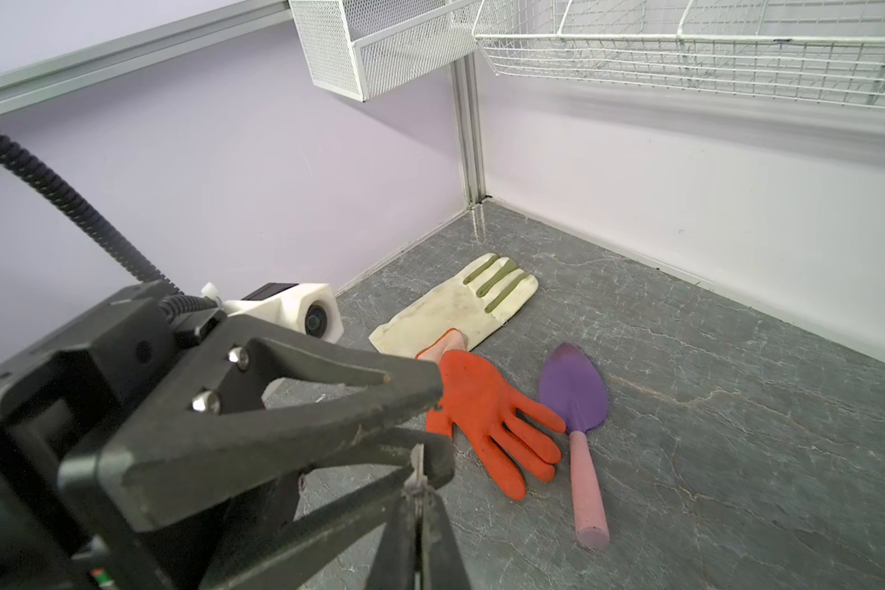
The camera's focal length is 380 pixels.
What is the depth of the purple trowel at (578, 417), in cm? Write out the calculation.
Actual size ≈ 17.9 cm
Opposite edges: (559, 345), (603, 509)
Size in the image = sqrt((603 - 559)^2 + (509 - 345)^2) = 170 px
Depth = focal length * actual size / size in the image = 380 * 17.9 / 170 = 40.0 cm
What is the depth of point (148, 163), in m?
0.476
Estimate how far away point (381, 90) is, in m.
0.458
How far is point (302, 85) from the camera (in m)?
0.549
